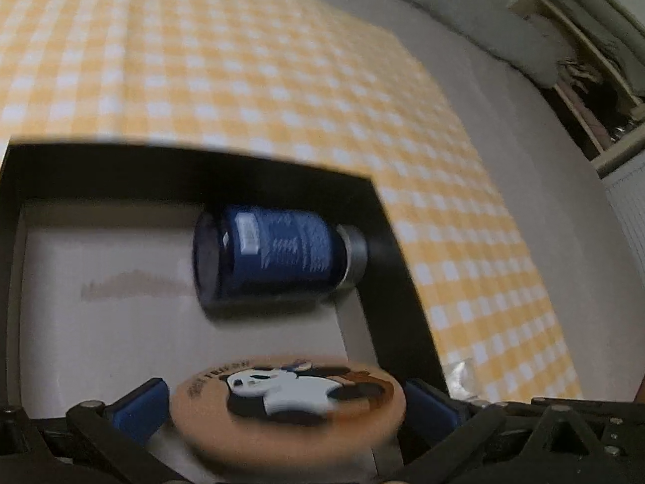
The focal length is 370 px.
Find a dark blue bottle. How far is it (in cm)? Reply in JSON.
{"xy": [250, 253], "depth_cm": 17.0}
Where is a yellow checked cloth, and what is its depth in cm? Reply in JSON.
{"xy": [117, 48], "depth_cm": 25.3}
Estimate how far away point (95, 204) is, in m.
0.17
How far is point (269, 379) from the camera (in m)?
0.15
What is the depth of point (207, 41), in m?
0.31
